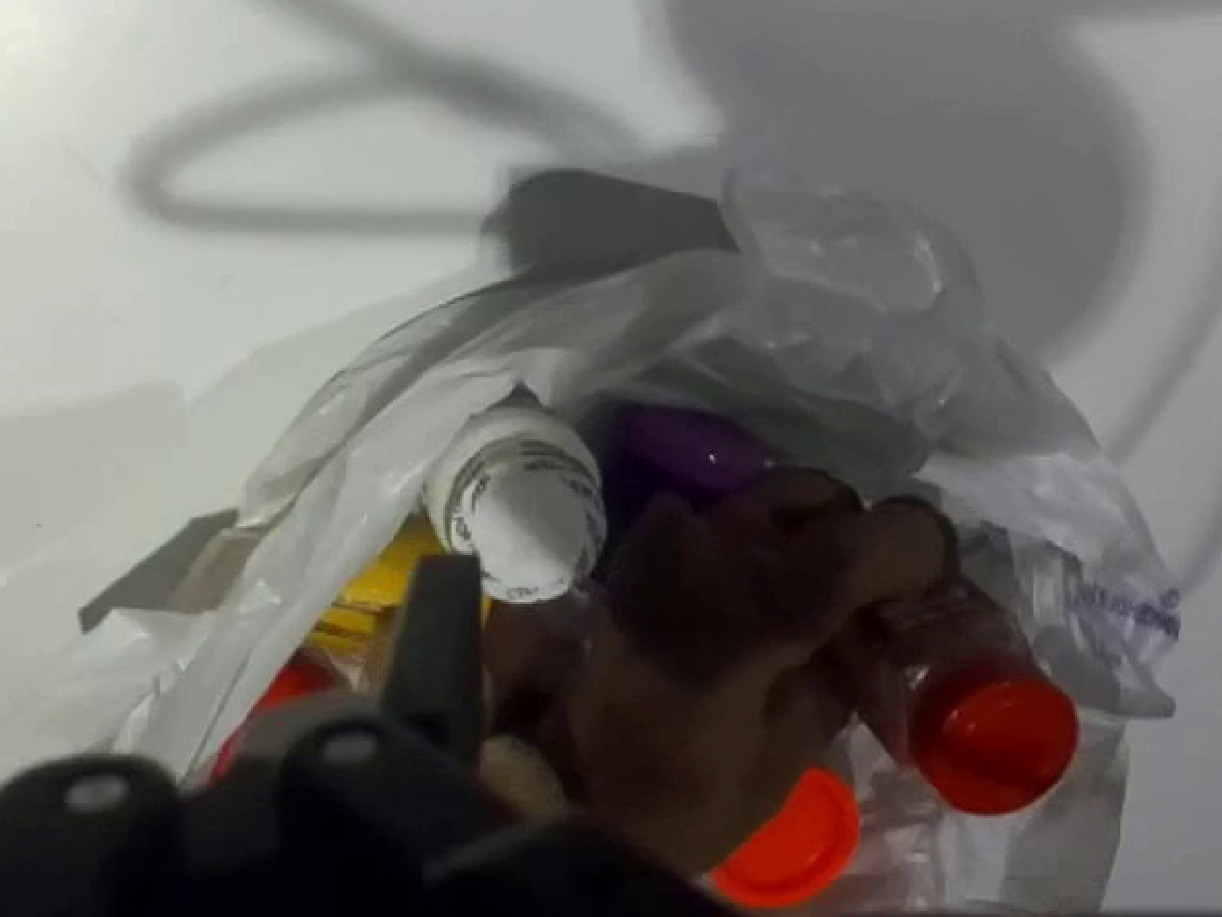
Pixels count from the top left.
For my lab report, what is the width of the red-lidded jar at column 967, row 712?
I'd put it at 63 millimeters.
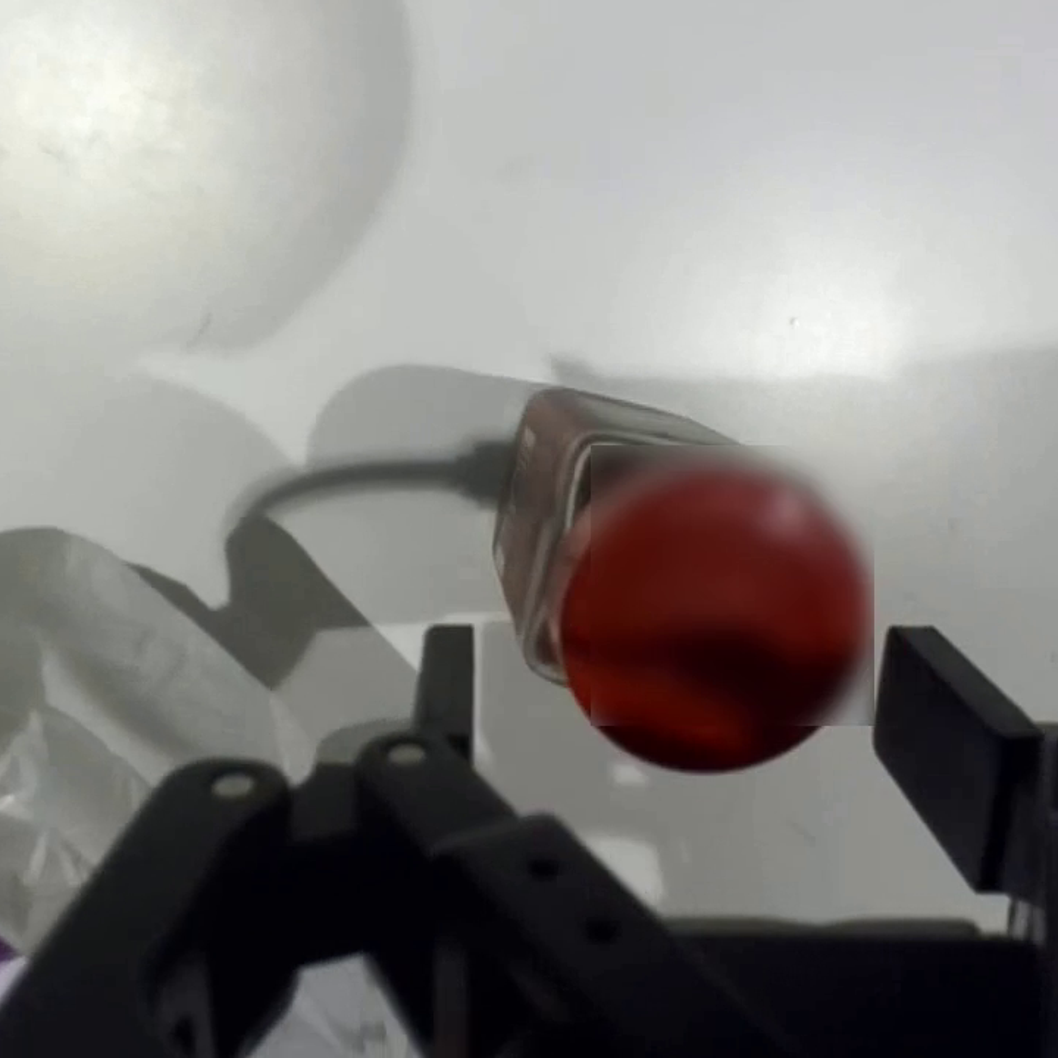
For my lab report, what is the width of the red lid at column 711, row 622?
I'd put it at 43 millimeters.
